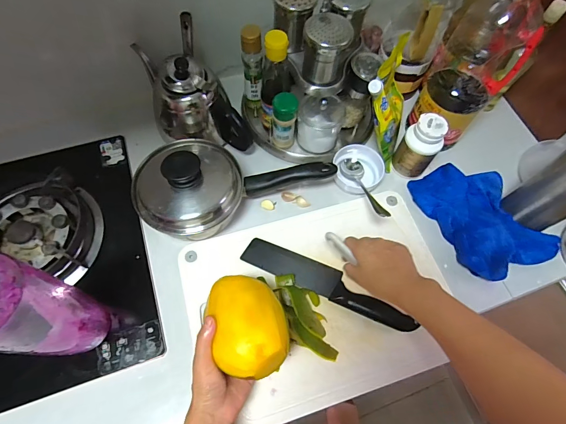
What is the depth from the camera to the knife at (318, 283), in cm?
52.4
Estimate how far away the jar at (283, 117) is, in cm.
58.5
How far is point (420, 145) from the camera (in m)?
0.555
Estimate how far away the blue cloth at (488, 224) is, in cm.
57.9
